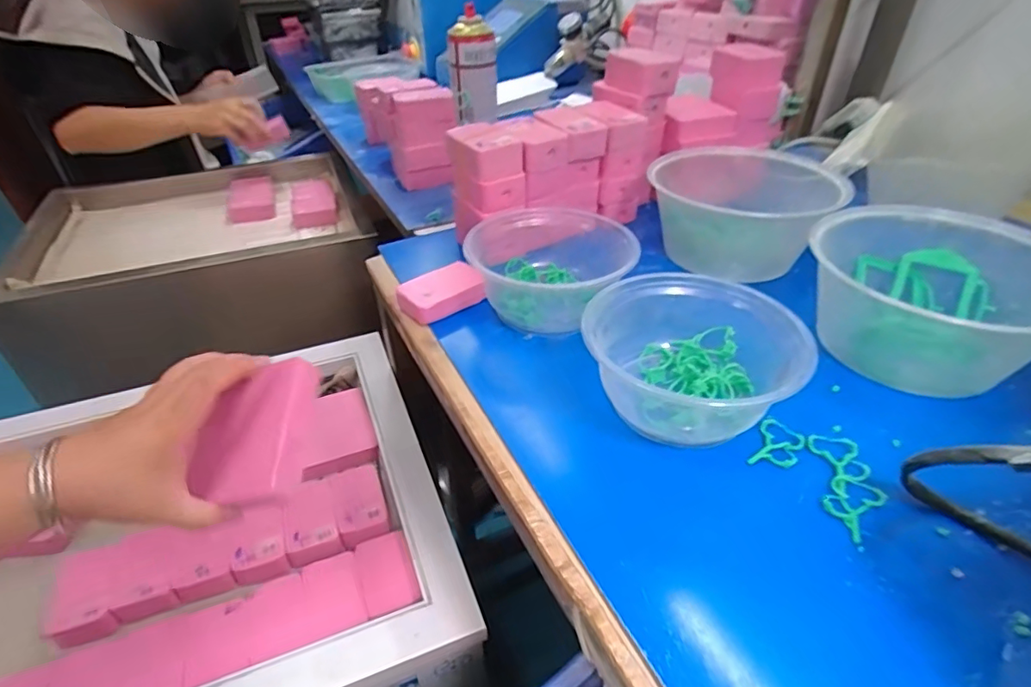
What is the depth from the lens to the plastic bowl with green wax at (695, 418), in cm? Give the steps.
Edges: (585, 346), (817, 346)
True size parallel to the image plane ~ 15.4 cm
Size in the image = 817 - 585 = 232 px
Focal length ~ 550 px
Distance from the camera = focal length * true size / size in the image = 550 * 15.4 / 232 = 36.5 cm
